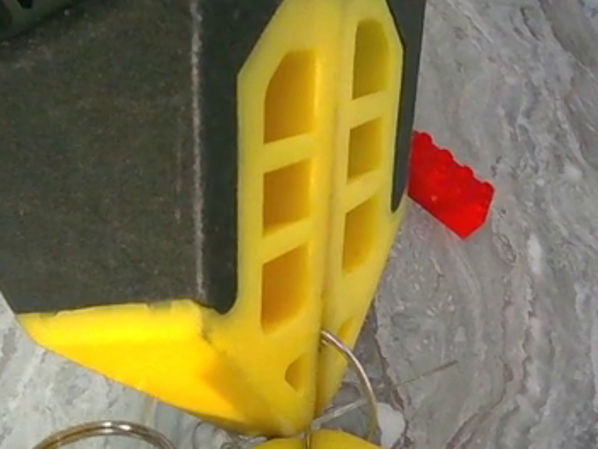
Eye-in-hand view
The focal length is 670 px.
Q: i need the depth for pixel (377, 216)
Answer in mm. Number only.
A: 100
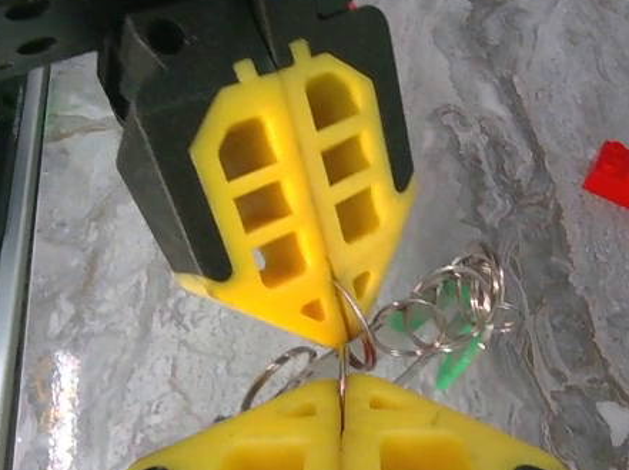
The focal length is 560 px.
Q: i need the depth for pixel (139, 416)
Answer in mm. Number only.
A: 278
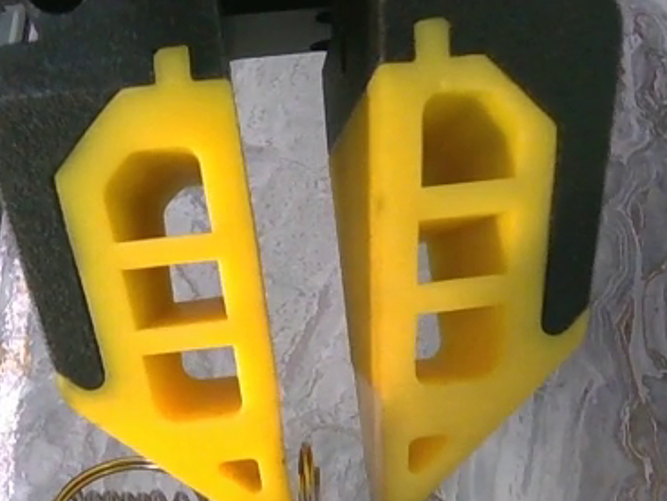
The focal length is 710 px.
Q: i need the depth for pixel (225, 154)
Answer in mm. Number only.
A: 75
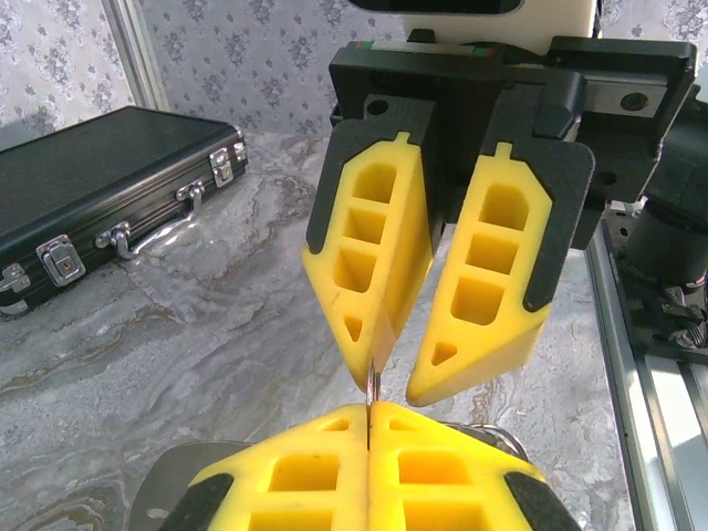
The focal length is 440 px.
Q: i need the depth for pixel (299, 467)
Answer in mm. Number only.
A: 72
